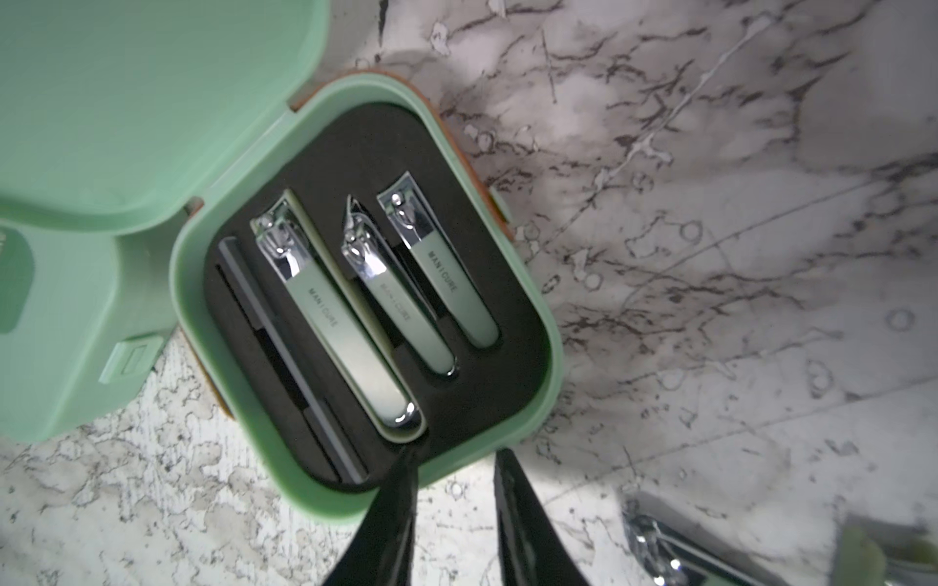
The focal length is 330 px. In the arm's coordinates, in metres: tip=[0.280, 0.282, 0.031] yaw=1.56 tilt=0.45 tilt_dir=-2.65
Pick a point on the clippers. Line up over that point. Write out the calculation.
Clippers: at (350, 355)
Where the gripper would land: (464, 459)
Gap right in the picture ≈ -0.038 m
Gap up in the picture ≈ 0.029 m
Picture right, in the arm's axes = (cos(yaw), sin(yaw)) = (cos(1.56), sin(1.56)) = (0.011, 1.000)
Picture up, in the arm's axes = (-sin(yaw), cos(yaw)) = (-1.000, 0.011)
Move = gap right * picture right + gap up * picture up = -0.038 * (0.011, 1.000) + 0.029 * (-1.000, 0.011) = (-0.029, -0.038) m
Goal = tip + move = (0.280, 0.282) + (-0.029, -0.038) = (0.251, 0.244) m
Distance to move = sqrt((-0.029)^2 + (-0.038)^2) = 0.048 m
Lined up before moving (within 0.02 m)? 0.048 >= 0.02, so no
